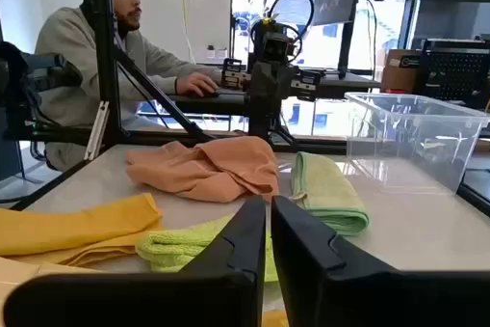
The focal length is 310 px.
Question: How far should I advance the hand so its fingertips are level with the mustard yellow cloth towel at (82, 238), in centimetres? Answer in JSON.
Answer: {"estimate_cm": 21.0}

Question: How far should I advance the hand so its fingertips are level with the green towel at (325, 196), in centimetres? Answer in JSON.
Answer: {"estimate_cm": 32.4}

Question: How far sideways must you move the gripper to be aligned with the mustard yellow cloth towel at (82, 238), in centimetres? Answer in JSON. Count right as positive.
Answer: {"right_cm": -19.4}

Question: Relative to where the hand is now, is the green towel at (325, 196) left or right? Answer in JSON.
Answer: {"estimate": "right"}

